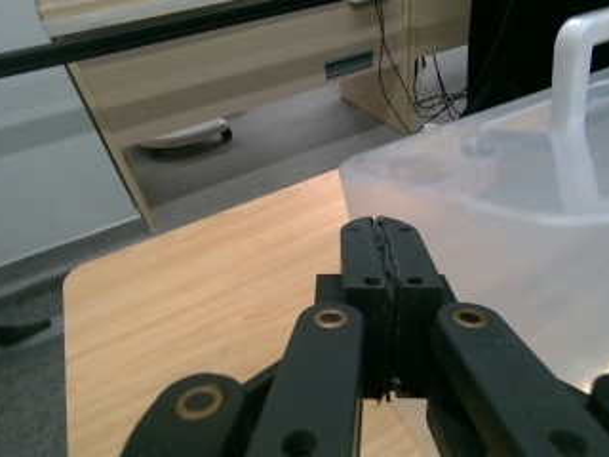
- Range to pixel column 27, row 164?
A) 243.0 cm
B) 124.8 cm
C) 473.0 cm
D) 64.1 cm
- B
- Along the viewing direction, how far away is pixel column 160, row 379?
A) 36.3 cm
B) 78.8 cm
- A
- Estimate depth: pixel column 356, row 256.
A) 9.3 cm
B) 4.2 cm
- A
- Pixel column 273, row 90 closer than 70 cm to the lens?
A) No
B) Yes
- A
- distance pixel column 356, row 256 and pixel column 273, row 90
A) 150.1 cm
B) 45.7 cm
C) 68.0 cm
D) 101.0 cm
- A
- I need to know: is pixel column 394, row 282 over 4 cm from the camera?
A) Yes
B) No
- A
